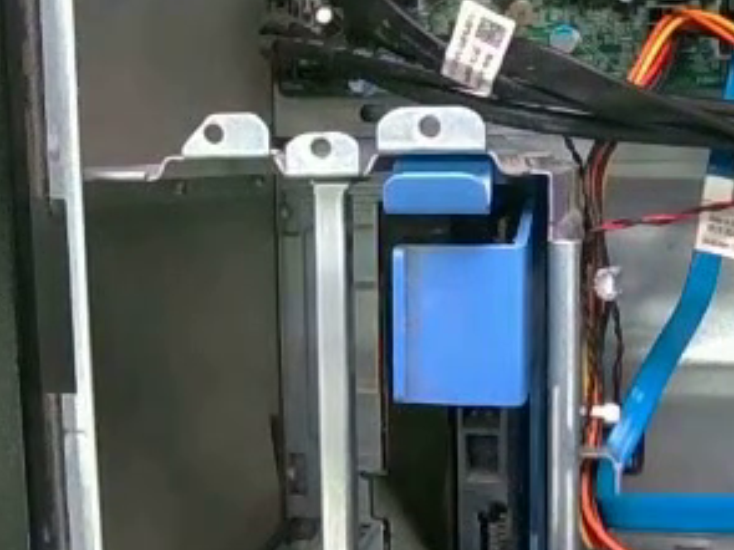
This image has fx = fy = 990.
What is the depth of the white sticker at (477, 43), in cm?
23.1
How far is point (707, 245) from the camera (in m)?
0.245
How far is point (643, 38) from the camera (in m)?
0.281
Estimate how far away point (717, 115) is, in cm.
23.4
